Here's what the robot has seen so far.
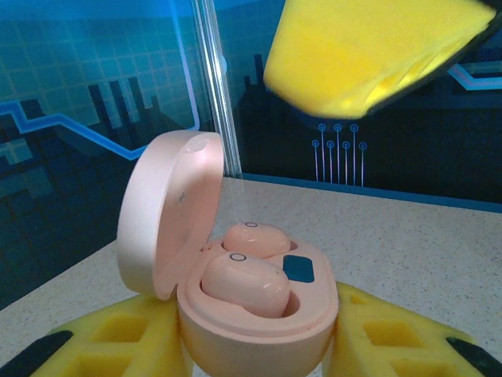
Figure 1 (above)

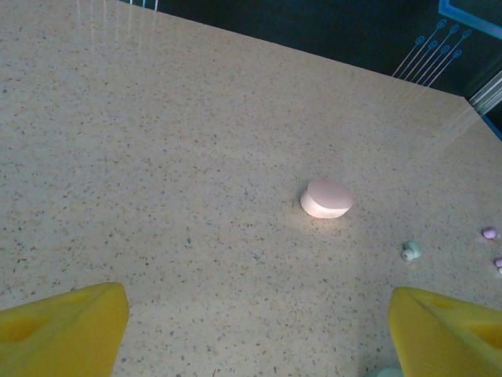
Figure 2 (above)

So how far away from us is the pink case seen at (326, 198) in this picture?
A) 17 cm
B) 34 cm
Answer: B
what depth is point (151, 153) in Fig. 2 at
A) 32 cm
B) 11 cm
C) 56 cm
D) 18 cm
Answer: A
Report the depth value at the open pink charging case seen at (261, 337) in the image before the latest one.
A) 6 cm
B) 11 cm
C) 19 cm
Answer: A
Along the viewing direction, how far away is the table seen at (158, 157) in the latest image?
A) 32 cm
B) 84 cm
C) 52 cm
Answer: A
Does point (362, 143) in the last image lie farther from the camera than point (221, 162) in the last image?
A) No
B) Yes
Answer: B
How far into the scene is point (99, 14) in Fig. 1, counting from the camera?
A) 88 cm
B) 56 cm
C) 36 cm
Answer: B
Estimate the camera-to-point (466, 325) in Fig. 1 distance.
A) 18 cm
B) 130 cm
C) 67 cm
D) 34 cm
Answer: D
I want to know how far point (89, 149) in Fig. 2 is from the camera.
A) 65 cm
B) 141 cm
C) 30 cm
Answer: C
